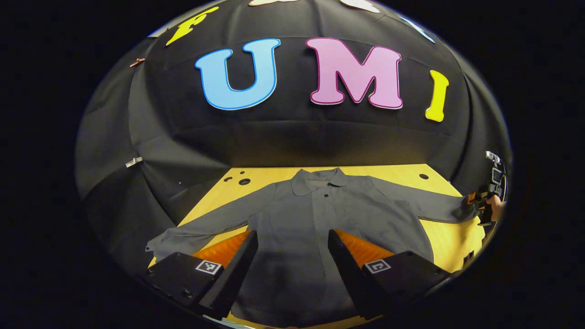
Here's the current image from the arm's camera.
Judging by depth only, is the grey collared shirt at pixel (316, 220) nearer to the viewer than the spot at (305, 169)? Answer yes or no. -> Yes.
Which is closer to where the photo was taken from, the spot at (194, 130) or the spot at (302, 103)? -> spot at (302, 103)
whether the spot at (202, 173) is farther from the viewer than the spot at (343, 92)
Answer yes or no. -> Yes.
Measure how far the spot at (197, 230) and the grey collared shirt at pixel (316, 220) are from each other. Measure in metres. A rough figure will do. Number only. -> 0.35
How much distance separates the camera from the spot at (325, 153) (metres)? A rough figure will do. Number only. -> 0.60
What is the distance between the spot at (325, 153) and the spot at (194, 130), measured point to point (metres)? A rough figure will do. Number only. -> 0.61
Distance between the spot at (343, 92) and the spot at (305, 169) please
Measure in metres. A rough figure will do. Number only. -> 0.40
